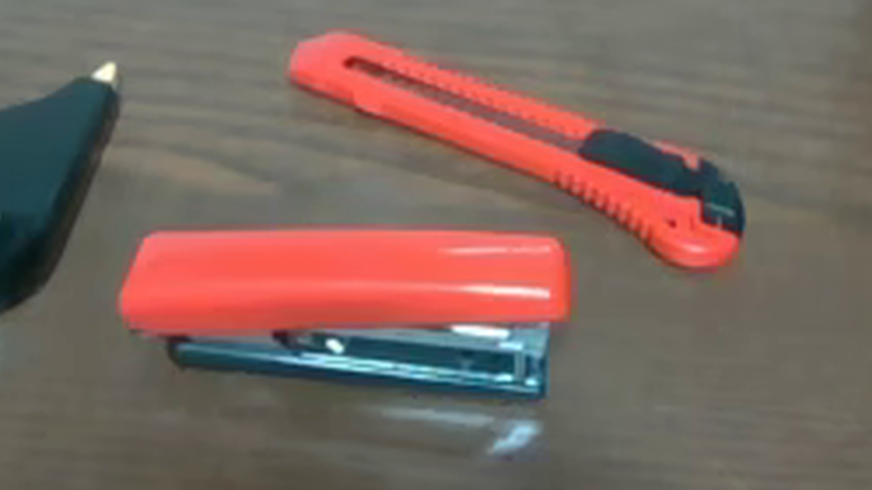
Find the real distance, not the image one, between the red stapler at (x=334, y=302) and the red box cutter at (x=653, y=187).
About 4.1 in.
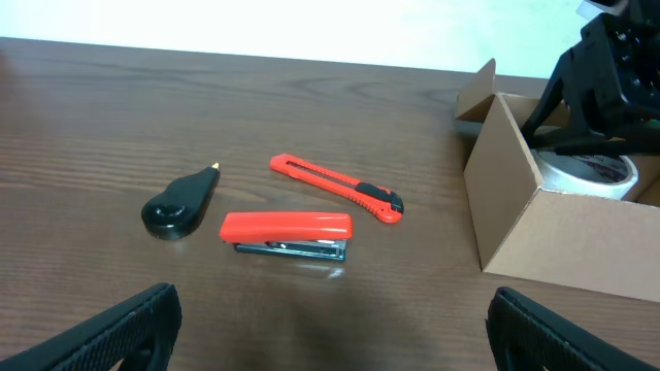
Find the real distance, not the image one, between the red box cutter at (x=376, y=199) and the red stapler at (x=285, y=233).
About 4.1 in.
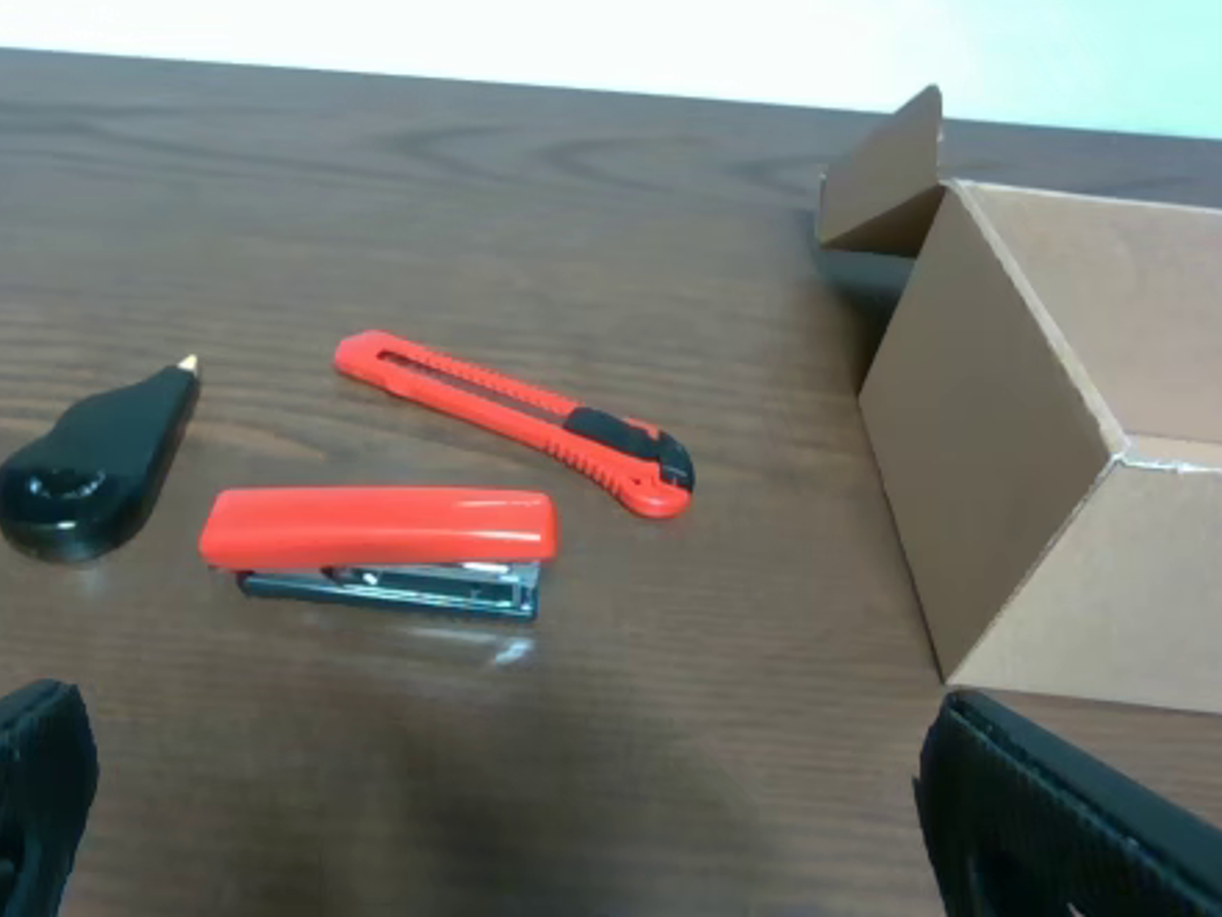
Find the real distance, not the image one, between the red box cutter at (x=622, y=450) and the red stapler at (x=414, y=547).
About 3.8 in.
